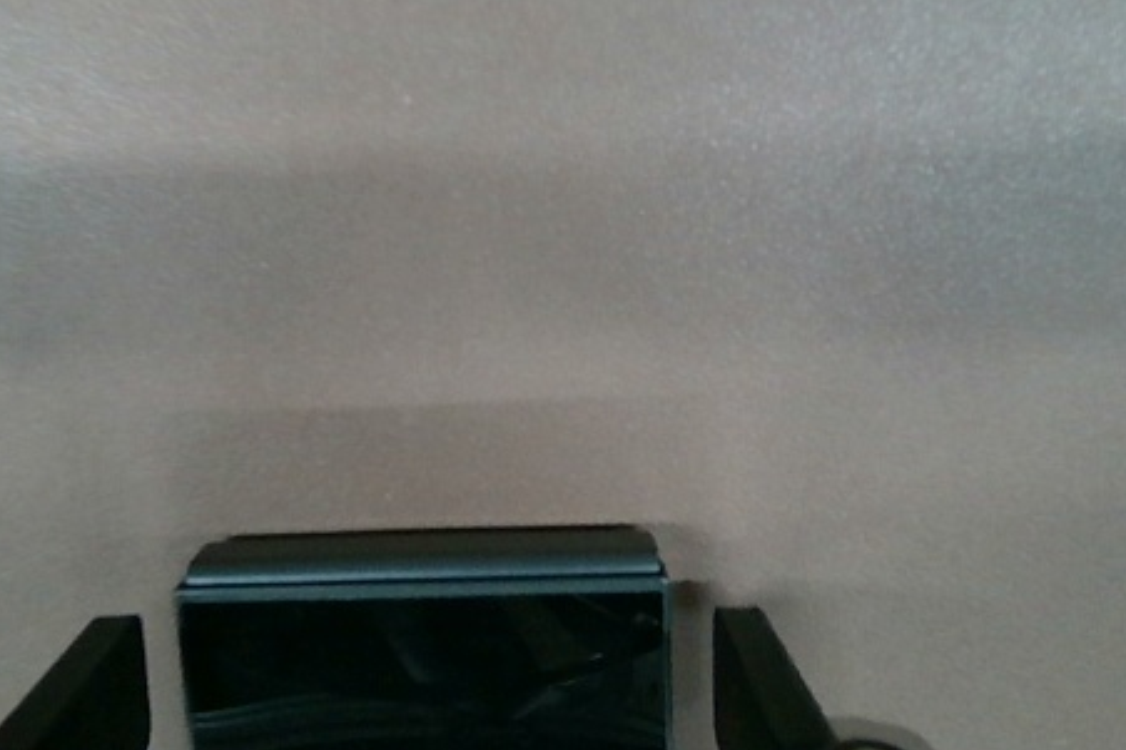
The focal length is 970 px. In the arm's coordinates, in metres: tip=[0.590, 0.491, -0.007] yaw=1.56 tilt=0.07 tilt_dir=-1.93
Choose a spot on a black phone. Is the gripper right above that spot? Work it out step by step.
Black phone: at (427, 733)
Going straight down, the gripper lands at: (431, 629)
Gap right in the image ≈ 0.003 m
Gap up in the image ≈ -0.003 m
Image right, in the arm's axes = (cos(yaw), sin(yaw)) = (cos(1.56), sin(1.56)) = (0.011, 1.000)
Image up, in the arm's axes = (-sin(yaw), cos(yaw)) = (-1.000, 0.011)
Move = gap right · image right + gap up · image up = 0.003 · (0.011, 1.000) + (-0.003) · (-1.000, 0.011) = (0.003, 0.003) m
Target = tip + move = (0.590, 0.491) + (0.003, 0.003) = (0.593, 0.494) m
Distance to move = √(0.003² + 0.003²) = 0.004 m
Lined up (within 0.02 m)? 0.004 < 0.02, so yes
